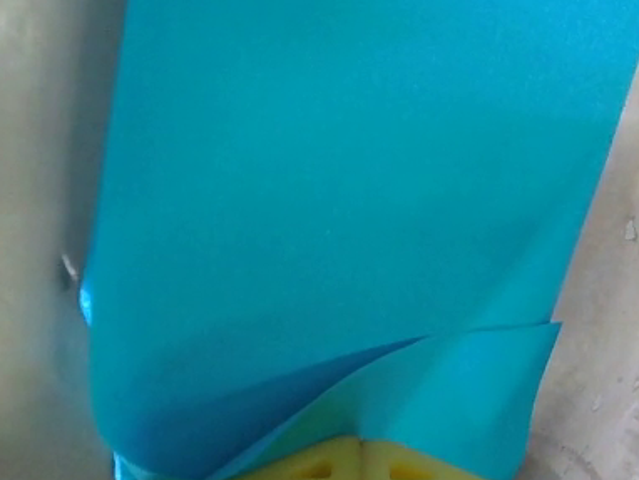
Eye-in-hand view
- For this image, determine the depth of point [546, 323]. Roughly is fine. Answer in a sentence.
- From the viewpoint of this photo, point [546, 323] is 13cm away.
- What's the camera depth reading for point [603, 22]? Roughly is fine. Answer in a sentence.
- From the viewpoint of this photo, point [603, 22] is 10cm away.
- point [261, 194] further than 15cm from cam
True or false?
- false
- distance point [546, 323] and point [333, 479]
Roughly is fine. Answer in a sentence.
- Point [546, 323] and point [333, 479] sit about 7cm from each other.
